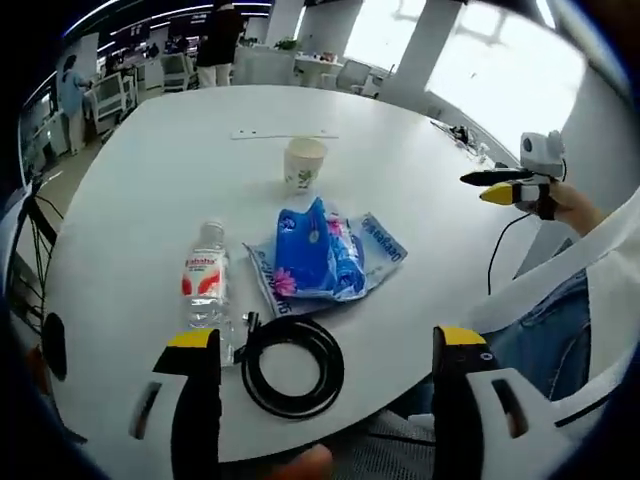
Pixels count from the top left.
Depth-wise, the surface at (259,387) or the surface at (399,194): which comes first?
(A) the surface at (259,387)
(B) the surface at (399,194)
(A) the surface at (259,387)
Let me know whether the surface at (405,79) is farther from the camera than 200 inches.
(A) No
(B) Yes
(A) No
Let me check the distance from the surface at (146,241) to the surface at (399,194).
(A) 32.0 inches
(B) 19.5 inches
(B) 19.5 inches
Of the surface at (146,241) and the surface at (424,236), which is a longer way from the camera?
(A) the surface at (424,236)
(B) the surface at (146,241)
(A) the surface at (424,236)
